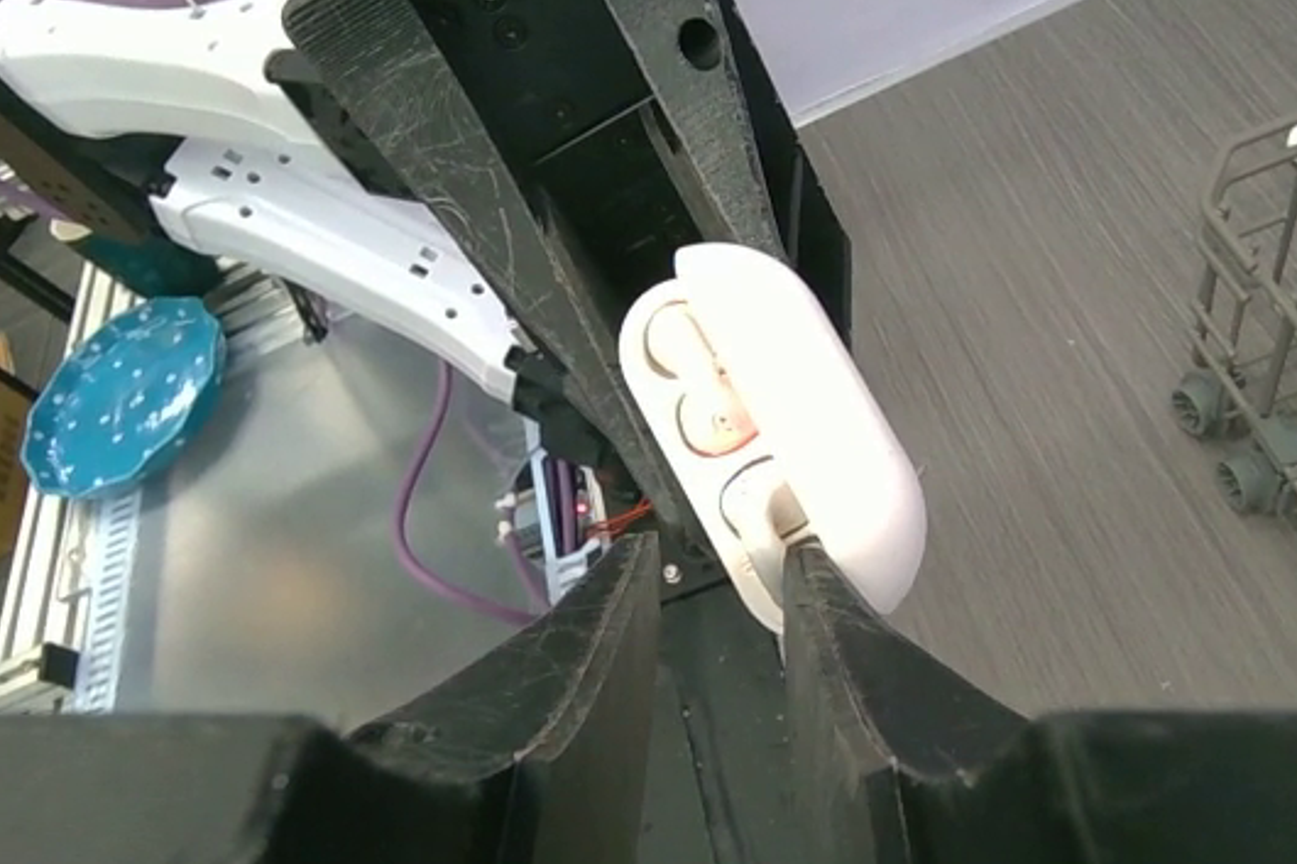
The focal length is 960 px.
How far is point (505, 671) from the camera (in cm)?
9.1
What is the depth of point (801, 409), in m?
0.14
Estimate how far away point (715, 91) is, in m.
0.17
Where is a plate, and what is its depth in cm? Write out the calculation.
Position in the image: (135, 390)
Endpoints: (39, 490), (212, 317)
Size in the image = √((212 − 39)² + (490 − 317)²) = 245 px
Real size ≈ 19.6 cm
Depth = focal length × real size / size in the image = 960 × 19.6 / 245 = 76.8 cm
